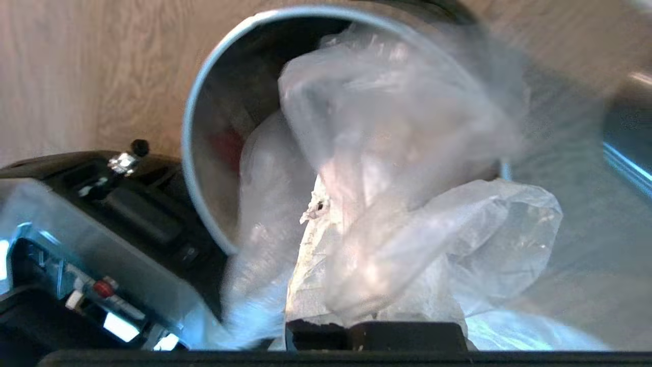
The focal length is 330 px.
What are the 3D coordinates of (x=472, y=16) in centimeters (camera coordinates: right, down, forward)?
(16.4, -19.3, 36.9)

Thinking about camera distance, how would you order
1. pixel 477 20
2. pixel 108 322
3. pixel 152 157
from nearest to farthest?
1. pixel 477 20
2. pixel 108 322
3. pixel 152 157

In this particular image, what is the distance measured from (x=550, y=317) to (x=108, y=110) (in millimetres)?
848

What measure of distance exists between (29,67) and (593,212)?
3.186ft

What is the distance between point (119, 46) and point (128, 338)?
45.8cm

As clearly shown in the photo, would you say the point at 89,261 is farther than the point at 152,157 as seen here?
No

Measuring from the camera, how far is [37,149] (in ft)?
2.377

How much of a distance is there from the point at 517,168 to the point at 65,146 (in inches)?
33.48

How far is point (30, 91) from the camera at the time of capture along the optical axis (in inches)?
25.52

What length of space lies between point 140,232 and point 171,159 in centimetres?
25.1

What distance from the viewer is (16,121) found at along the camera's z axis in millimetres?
702

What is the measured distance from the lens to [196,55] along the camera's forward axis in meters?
0.503

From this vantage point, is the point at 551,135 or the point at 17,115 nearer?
the point at 551,135

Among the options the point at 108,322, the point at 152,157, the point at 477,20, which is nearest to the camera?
the point at 477,20

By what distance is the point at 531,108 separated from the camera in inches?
15.56

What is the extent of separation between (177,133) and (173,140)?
1.7 centimetres

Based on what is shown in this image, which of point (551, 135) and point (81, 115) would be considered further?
point (81, 115)

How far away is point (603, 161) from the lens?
39.8 cm

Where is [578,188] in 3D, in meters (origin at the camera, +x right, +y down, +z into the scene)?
(0.323, 0.001, 0.420)

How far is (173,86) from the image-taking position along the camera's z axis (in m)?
0.542

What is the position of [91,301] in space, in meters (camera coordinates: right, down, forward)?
(-0.340, 0.165, 0.471)

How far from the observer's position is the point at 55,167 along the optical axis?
39.1 cm

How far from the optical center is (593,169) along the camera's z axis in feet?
1.331
